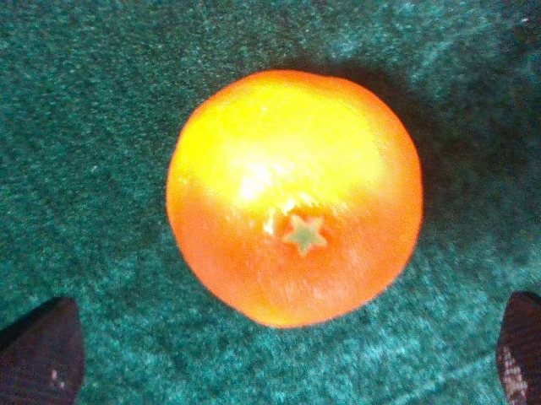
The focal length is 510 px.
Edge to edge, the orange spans 73 millimeters.
